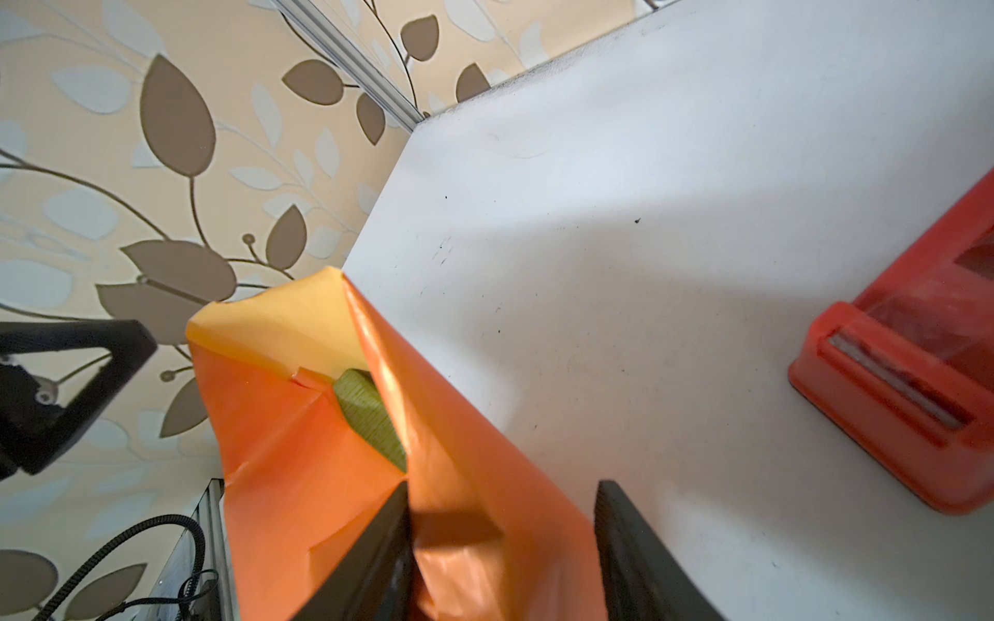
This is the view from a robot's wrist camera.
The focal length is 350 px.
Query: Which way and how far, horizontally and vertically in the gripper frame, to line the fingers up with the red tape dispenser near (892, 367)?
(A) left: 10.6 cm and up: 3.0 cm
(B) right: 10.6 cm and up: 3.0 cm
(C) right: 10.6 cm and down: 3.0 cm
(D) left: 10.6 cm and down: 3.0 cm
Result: (B)
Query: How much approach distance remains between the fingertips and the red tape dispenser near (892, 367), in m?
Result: 0.015 m
